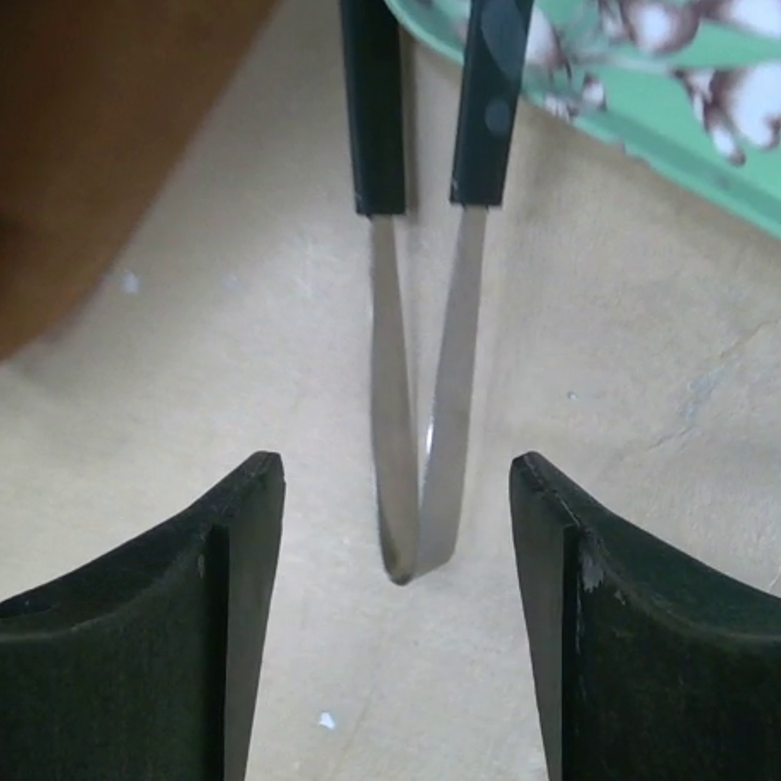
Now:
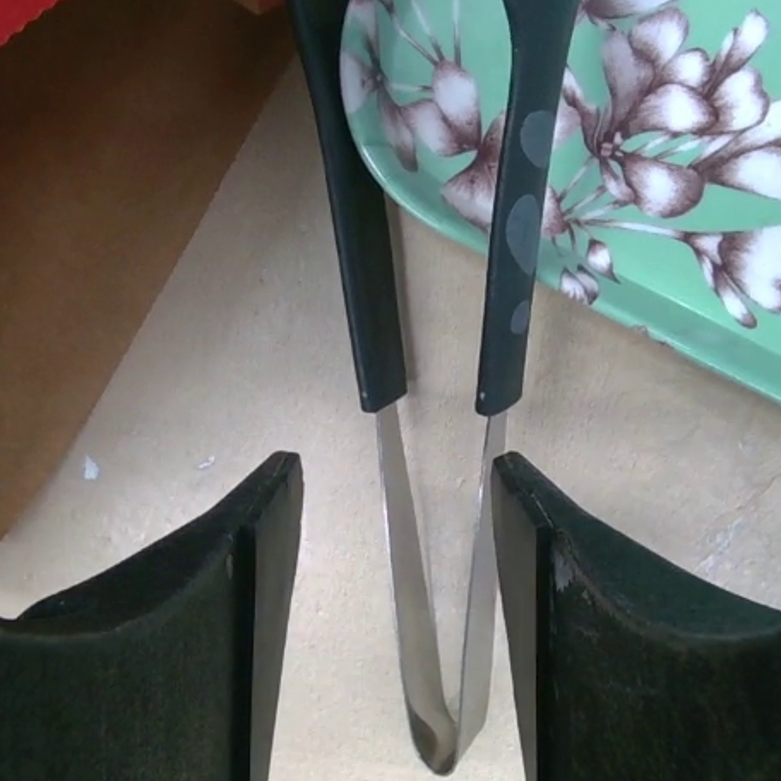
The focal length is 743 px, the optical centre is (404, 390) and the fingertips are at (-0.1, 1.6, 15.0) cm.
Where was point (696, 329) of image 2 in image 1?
[686, 162]
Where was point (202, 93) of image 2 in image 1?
out of view
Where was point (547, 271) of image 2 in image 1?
[535, 92]
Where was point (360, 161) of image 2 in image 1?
out of view
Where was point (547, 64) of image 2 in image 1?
out of view
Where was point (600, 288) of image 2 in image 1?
[581, 107]
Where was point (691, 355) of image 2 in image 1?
[681, 185]
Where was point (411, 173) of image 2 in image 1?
[422, 5]
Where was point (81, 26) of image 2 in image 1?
out of view
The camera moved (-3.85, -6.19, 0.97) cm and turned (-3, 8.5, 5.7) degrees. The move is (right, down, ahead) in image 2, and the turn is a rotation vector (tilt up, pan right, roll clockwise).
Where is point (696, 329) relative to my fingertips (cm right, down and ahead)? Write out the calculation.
Match in image 1: (686, 162)
Lens distortion: small
With the camera's turn undone = (686, 162) rotated by (3, -8.5, -5.7) degrees = (545, 108)
Disparity in y = 108 − 329 = -221 px
Pixels from centre = 108 − 390 = -282 px
Depth = (focal length × move down − pixels from centre × move ahead) / disparity = (743 × (-6.19) − (-282) × 0.97) / (-221) = (-4599.17 − (-273.54)) / (-221) = -4325.63 / (-221) = 19.6 cm
Right of the camera = (x − centre x) × depth / focal length = (696 − 404) × 19.6 / 743 = 7.7 cm
Down from the camera = (y − centre y) × depth / focal length = (329 − 390) × 19.6 / 743 = -1.6 cm
Offset = (right, down, depth) − fingertips = (7.7, -1.6, 19.6) − (-0.1, 1.6, 15.0) = (7.8, -3.2, 4.6) cm
Between the fingers? no
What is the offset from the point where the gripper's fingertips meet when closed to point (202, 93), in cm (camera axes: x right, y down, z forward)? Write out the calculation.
Match in image 1: out of view, so can't triangulate
Depth by eye ≈ 20.2 cm
Right of the camera = (x − centre x) × depth / focal length = (202 − 404) × 20.2 / 743 = -5.5 cm
Down from the camera = (y − centre y) × depth / focal length = (93 − 390) × 20.2 / 743 = -8.1 cm
Offset = (right, down, depth) − fingertips = (-5.5, -8.1, 20.2) − (-0.1, 1.6, 15.0) = (-5.4, -9.7, 5.2) cm
Between the fingers? no
